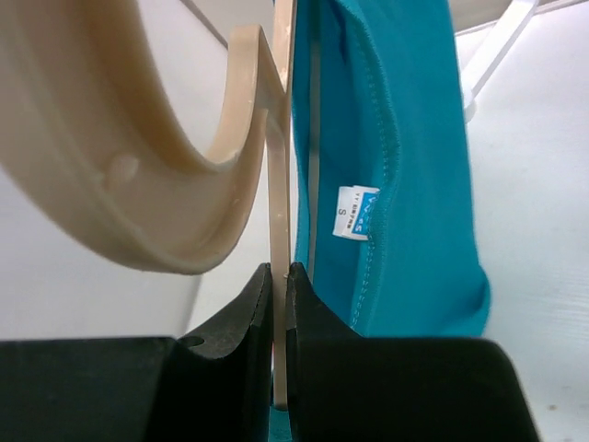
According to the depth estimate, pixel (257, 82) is 10.7 centimeters from the camera.
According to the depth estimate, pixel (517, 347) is 36.8 centimeters from the camera.
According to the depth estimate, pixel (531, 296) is 37.8 centimeters from the camera.
